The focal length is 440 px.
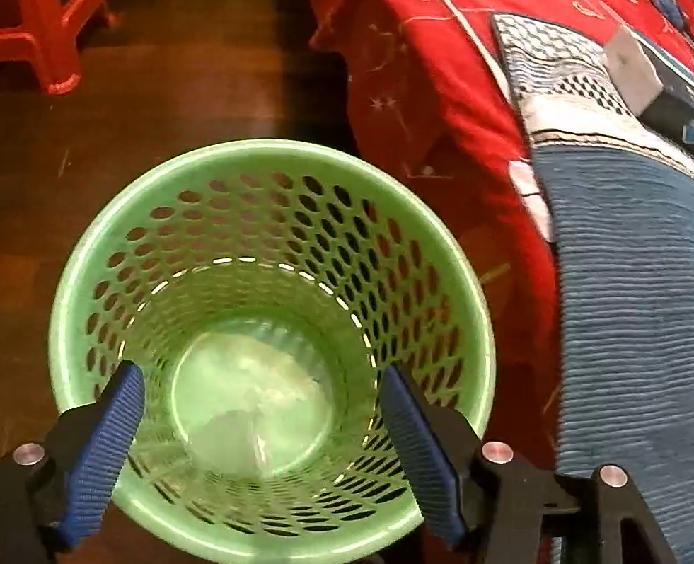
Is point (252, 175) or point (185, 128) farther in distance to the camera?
point (185, 128)

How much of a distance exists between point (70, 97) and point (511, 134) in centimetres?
91.3

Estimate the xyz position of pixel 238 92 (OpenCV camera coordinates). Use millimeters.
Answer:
(-233, -428, 895)

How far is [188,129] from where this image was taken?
805 millimetres

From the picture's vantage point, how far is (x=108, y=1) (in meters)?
0.952

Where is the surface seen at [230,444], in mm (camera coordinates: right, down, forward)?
(-113, 167, 414)

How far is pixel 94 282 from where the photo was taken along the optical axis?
0.751ft

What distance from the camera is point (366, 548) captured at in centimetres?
20.4

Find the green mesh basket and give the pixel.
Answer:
[90,298]

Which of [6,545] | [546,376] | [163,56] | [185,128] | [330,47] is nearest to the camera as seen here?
[6,545]

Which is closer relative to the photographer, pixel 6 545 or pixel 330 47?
pixel 6 545

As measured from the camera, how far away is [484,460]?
0.077 m

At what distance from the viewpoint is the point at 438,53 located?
343 millimetres

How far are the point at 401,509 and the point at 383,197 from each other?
20.3 cm

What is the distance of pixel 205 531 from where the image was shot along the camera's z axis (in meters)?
0.187

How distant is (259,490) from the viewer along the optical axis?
0.352 metres

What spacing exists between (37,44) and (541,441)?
104.0cm

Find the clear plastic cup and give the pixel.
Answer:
(245,413)

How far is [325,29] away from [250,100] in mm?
314
